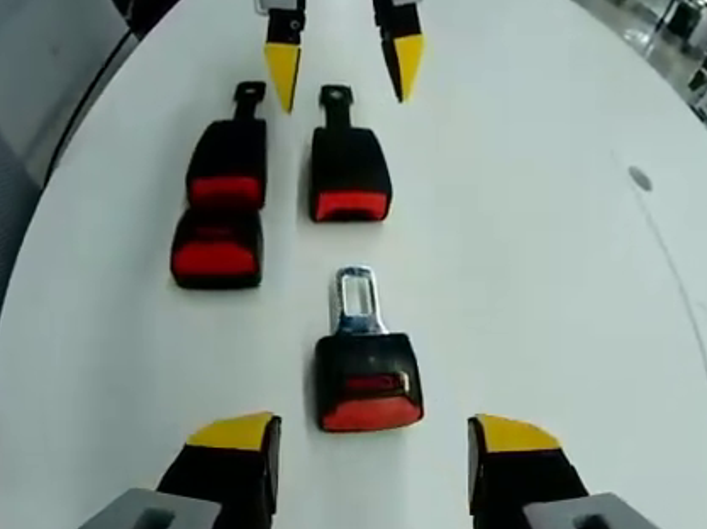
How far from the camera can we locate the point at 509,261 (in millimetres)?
239

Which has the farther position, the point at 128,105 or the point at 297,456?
the point at 128,105

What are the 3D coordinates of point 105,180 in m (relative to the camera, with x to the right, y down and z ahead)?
(-0.197, -0.064, 0.231)

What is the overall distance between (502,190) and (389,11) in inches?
6.57

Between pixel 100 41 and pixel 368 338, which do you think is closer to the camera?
pixel 368 338

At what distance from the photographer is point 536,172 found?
29.3 centimetres

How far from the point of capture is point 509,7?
58.7 centimetres

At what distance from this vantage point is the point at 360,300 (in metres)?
0.205

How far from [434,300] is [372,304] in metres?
0.041

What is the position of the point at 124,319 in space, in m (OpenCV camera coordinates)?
(-0.138, 0.035, 0.184)

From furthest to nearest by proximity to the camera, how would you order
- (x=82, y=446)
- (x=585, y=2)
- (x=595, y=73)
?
1. (x=585, y=2)
2. (x=595, y=73)
3. (x=82, y=446)

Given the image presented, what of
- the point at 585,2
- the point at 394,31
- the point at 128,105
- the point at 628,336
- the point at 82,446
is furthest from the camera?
the point at 585,2

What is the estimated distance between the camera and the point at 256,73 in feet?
1.037

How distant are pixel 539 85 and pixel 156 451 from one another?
542 mm

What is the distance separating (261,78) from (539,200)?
0.928 feet

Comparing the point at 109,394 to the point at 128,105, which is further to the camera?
the point at 128,105

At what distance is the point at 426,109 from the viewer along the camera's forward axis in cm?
31.6

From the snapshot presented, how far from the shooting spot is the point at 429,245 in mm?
237

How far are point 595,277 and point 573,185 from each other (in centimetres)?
10.1

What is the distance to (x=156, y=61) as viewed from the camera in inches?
12.57

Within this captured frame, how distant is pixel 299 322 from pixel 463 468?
0.124m

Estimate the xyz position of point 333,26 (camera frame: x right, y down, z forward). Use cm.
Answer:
(-2.8, -30.6, 39.1)

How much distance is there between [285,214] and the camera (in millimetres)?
235
